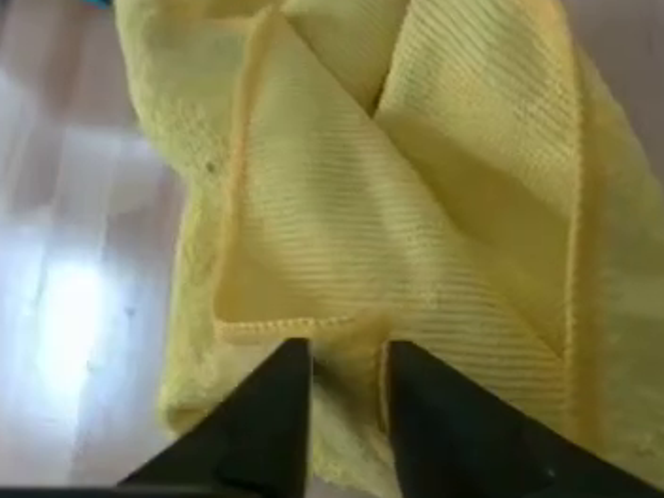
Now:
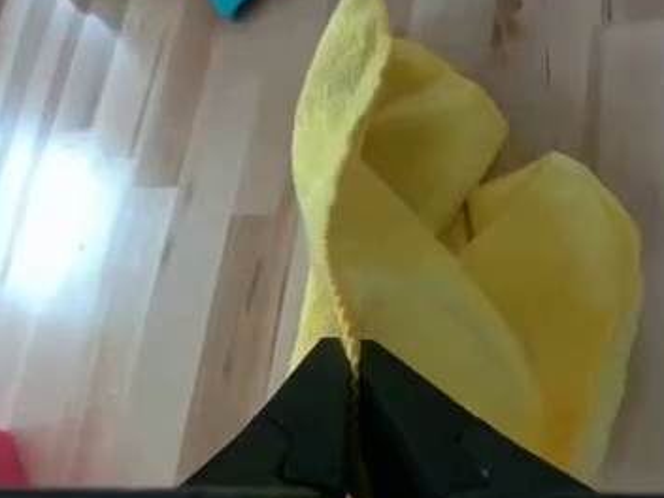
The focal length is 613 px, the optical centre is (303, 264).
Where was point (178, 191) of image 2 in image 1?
[52, 207]
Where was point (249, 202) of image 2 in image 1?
[126, 199]
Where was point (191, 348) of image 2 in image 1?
[69, 402]
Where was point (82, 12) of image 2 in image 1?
out of view
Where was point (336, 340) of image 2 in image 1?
on the gripper
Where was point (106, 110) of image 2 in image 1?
out of view
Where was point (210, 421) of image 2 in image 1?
hidden
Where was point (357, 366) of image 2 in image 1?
on the gripper
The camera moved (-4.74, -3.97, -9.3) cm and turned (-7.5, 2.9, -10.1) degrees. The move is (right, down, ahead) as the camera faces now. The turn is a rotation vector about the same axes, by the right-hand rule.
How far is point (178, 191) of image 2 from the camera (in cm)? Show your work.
Match in image 1: (52, 207)
Lens distortion: small
Without the rotation = (52, 207) rotated by (7.5, -2.9, 10.1) degrees = (30, 74)
Parallax in x = 30 − 178 = -148 px
Pixels from centre = 30 − 303 = -273 px
Depth = (focal length × move right − pixels from centre × move ahead) ÷ parallax = (613 × (-4.74) − (-273) × (-9.3)) ÷ (-148) = (-2905.62 − 2538.9) ÷ (-148) = -5444.52 ÷ (-148) = 36.8 cm
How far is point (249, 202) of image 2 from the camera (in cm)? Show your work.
Match in image 1: (126, 199)
Lens distortion: small
Without the rotation = (126, 199) rotated by (7.5, -2.9, 10.1) degrees = (109, 80)
Parallax in x = 109 − 249 = -140 px
Pixels from centre = 109 − 303 = -194 px
Depth = (focal length × move right − pixels from centre × move ahead) ÷ parallax = (613 × (-4.74) − (-194) × (-9.3)) ÷ (-140) = (-2905.62 − 1804.2) ÷ (-140) = -4709.82 ÷ (-140) = 33.6 cm
